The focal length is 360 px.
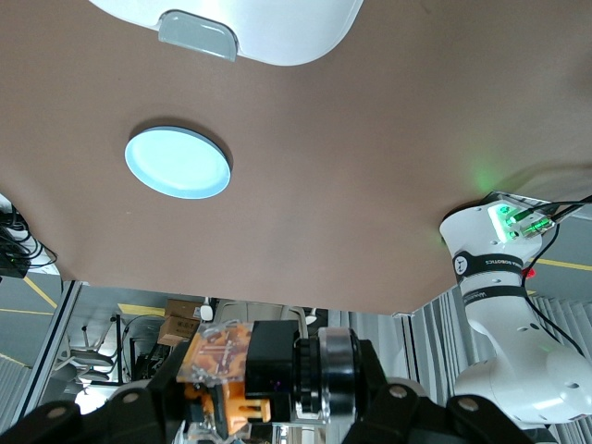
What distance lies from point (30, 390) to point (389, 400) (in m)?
1.356

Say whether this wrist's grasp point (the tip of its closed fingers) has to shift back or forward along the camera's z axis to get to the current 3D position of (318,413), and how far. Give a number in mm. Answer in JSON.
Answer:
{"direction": "back", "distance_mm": 37}

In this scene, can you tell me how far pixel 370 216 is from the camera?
811mm

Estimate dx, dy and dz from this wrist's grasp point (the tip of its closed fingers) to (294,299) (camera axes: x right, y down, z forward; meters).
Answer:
(-0.002, 0.210, 1.111)

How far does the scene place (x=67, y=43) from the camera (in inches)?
18.73

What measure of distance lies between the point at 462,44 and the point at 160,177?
1.849 feet

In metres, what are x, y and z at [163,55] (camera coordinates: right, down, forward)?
(-0.185, -0.231, 0.487)

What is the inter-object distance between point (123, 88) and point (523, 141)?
2.146 ft

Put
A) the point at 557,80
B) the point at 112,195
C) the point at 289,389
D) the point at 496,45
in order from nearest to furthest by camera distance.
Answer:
the point at 289,389
the point at 496,45
the point at 557,80
the point at 112,195

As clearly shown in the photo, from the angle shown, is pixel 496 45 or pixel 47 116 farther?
pixel 47 116

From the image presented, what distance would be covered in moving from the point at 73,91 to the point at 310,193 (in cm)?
44.4

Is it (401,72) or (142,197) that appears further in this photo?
(142,197)

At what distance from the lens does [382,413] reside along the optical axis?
0.099 m

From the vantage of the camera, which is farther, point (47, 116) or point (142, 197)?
point (142, 197)

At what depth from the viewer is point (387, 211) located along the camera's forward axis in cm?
79.1

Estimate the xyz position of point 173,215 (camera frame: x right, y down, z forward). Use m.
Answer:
(-0.289, -0.020, 0.830)

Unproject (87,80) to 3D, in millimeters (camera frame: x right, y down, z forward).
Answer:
(-312, -211, 524)

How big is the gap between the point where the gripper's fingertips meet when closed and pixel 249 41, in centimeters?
26.2

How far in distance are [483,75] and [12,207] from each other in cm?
99.2

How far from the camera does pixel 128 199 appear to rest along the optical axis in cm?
78.1

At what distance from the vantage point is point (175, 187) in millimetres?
732

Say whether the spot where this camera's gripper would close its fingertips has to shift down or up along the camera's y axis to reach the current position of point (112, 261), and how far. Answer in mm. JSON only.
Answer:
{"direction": "down", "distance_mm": 52}

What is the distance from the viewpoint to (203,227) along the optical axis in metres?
0.871

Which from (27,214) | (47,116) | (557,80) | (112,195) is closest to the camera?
(557,80)

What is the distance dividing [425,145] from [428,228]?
0.290m

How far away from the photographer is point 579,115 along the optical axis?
1.821 feet

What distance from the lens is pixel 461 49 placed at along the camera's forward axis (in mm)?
469
